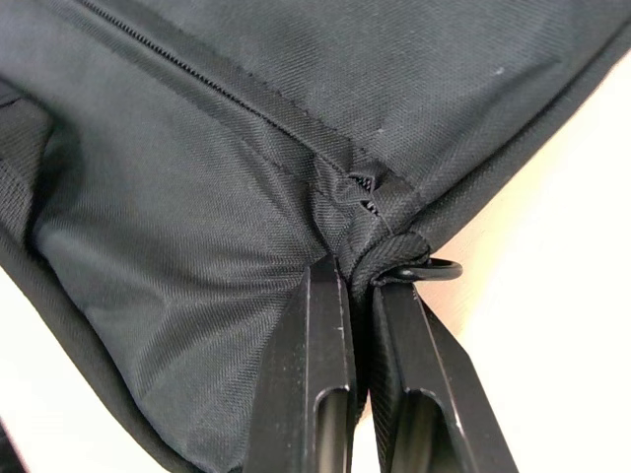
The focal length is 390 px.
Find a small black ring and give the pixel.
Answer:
[419, 269]

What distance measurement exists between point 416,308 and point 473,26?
6.9 centimetres

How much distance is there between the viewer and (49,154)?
148 millimetres

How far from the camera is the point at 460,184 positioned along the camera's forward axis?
3.48 inches

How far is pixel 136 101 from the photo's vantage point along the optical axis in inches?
5.20

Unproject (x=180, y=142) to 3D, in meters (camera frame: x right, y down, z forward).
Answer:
(-0.042, -0.029, 0.121)

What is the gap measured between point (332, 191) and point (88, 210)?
0.094m

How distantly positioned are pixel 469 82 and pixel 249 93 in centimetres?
5.8

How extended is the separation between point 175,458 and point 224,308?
50 millimetres

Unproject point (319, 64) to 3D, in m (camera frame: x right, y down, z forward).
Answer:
(0.001, -0.045, 0.101)

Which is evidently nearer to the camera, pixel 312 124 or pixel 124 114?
pixel 312 124

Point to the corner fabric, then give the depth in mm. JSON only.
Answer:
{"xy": [360, 267], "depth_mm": 78}

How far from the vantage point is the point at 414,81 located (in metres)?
0.093

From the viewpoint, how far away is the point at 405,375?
60 mm

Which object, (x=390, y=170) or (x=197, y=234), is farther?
(x=197, y=234)

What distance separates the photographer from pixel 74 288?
137mm

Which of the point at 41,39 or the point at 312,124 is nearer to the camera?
the point at 312,124

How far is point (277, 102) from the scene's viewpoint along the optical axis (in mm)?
105

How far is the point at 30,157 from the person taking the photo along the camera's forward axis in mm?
141
